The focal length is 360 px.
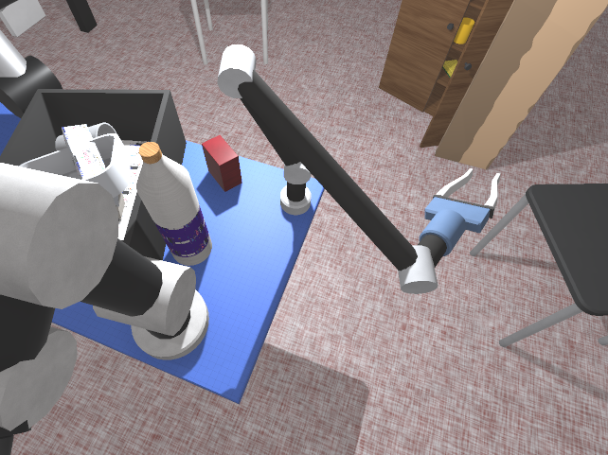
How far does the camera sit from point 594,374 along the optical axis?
1.414 m

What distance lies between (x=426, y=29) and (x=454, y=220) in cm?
151.3

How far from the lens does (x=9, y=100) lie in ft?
2.591

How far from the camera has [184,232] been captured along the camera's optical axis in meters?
0.653

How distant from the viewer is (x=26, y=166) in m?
0.696

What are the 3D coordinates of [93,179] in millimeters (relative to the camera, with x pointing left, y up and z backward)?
(361, 83, -599)

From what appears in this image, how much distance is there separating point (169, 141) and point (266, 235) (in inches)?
11.98

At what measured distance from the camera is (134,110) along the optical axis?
0.828 metres

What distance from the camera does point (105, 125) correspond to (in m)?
0.801

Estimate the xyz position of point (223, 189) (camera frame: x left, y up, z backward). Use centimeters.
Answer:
(19.4, 9.2, -86.4)

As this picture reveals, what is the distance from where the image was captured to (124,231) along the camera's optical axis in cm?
73.3

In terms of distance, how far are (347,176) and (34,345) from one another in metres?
0.442

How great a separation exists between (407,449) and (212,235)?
3.281 ft

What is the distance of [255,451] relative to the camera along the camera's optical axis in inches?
47.72

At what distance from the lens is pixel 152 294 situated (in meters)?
0.491

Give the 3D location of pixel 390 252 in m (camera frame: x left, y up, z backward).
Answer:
(-0.131, -0.037, -0.571)

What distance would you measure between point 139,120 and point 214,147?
0.216 metres
